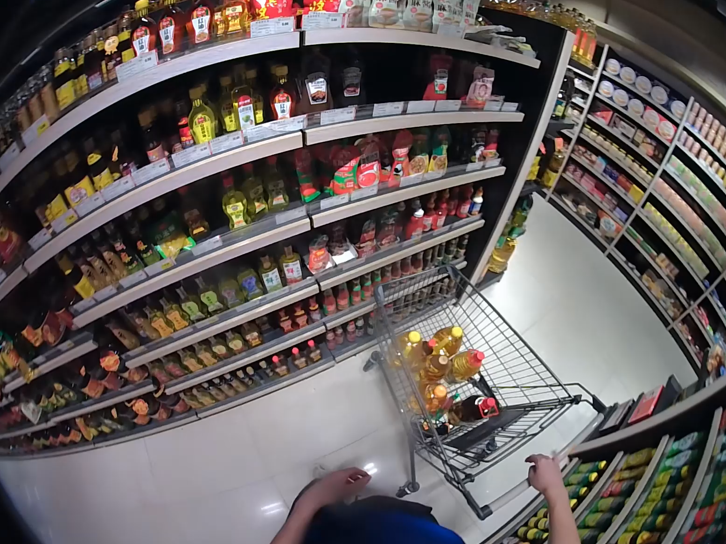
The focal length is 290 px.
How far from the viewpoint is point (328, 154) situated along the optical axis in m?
0.803

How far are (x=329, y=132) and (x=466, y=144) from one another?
694 millimetres

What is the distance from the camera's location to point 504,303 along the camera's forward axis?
7.478ft

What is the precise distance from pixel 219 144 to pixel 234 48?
0.225 m

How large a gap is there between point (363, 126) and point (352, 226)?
47.5 centimetres

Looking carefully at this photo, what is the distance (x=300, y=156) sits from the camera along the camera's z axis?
2.601 feet

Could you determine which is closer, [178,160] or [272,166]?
[178,160]

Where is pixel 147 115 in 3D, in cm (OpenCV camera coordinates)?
(-49.0, -34.1, 43.0)

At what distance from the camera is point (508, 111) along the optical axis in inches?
34.69

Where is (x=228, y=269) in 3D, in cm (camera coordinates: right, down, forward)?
(-45.2, -0.6, 88.8)

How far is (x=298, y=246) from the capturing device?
3.466 feet

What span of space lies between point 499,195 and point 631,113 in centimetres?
270.3

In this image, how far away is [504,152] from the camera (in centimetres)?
110.5

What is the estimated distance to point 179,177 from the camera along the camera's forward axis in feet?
1.729

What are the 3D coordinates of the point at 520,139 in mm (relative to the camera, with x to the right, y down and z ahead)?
(670, -576, 1006)

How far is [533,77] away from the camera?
2.613 ft

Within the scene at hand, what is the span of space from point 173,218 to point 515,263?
259.1 cm

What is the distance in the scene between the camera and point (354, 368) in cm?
168.7

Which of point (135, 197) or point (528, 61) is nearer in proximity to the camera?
point (135, 197)

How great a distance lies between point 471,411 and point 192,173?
1.161 meters

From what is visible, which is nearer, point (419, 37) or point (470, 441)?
point (419, 37)
